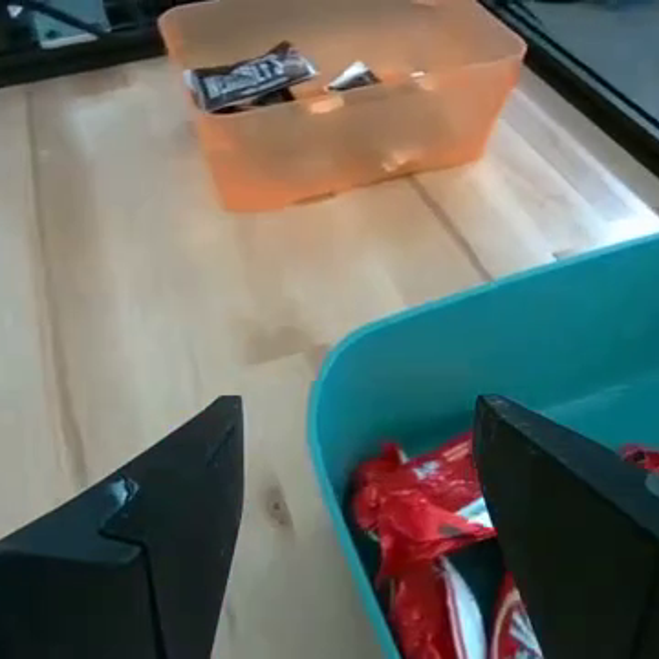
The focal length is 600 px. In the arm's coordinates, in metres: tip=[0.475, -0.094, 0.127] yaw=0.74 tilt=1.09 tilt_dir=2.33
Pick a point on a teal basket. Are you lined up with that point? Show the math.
Teal basket: pixel (615, 330)
Spot straight below the gripper: (363, 627)
Gap right in the picture ≈ 0.103 m
Gap up in the picture ≈ 0.095 m
Picture right, in the arm's axes = (cos(yaw), sin(yaw)) = (cos(0.74), sin(0.74)) = (0.738, 0.674)
Picture up, in the arm's axes = (-sin(yaw), cos(yaw)) = (-0.674, 0.738)
Move = gap right × picture right + gap up × picture up = 0.103 × (0.738, 0.674) + 0.095 × (-0.674, 0.738) = (0.012, 0.140) m
Goal = tip + move = (0.475, -0.094) + (0.012, 0.140) = (0.487, 0.046) m
Distance to move = √(0.012² + 0.140²) = 0.141 m
Lined up (within 0.02 m)? 0.141 ≥ 0.02, so no
